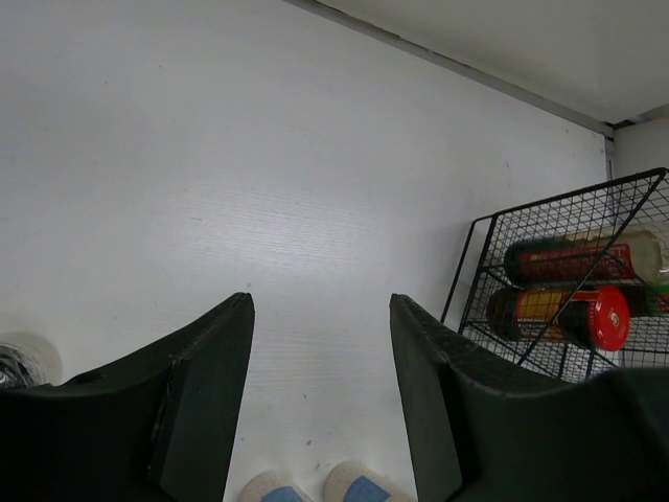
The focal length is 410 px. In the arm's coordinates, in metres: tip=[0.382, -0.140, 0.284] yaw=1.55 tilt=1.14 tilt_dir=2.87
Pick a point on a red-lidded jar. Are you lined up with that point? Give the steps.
Red-lidded jar: at (593, 321)
Where the gripper would land if lowered vertically: (199, 321)
Gap right in the image ~ 0.335 m
Gap up in the image ~ -0.004 m
Image right, in the arm's axes = (cos(yaw), sin(yaw)) = (cos(1.55), sin(1.55)) = (0.021, 1.000)
Image up, in the arm's axes = (-sin(yaw), cos(yaw)) = (-1.000, 0.021)
Move = gap right * image right + gap up * image up = 0.335 * (0.021, 1.000) + (-0.004) * (-1.000, 0.021) = (0.011, 0.335) m
Goal = tip + move = (0.382, -0.140) + (0.011, 0.335) = (0.393, 0.195) m
Distance to move = sqrt(0.011**2 + 0.335**2) = 0.335 m
Lined up (within 0.02 m)? 0.335 >= 0.02, so no
